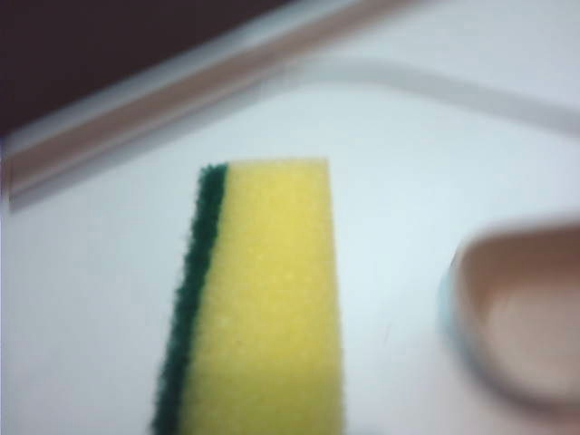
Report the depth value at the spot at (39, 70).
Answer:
approx. 20.1 inches
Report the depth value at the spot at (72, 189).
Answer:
approx. 19.5 inches
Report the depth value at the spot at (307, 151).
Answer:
approx. 17.2 inches
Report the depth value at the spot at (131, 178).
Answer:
approx. 18.9 inches
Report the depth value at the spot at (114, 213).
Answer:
approx. 17.6 inches
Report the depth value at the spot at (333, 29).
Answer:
approx. 23.6 inches
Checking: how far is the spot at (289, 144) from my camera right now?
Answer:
approx. 17.8 inches
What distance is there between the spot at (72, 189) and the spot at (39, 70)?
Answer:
approx. 6.2 inches
